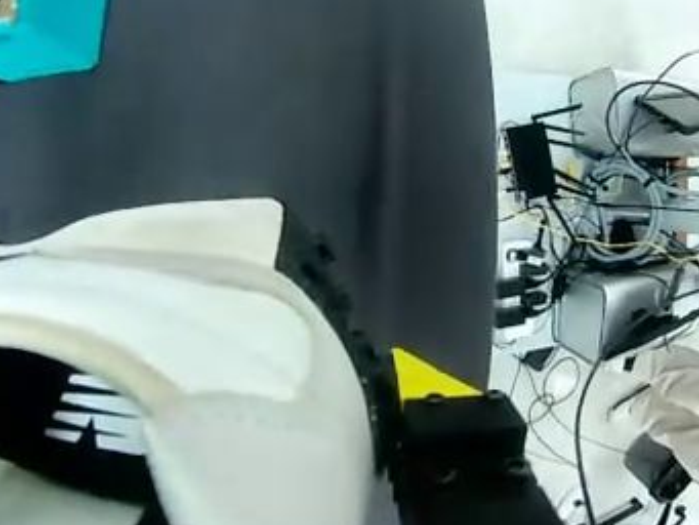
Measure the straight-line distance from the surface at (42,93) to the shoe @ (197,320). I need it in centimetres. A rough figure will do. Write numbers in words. forty-five centimetres
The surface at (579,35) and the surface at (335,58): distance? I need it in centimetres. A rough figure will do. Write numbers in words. one hundred twenty-two centimetres
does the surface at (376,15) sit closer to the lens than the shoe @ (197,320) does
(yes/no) no
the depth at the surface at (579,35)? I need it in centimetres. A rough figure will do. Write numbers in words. one hundred fifteen centimetres
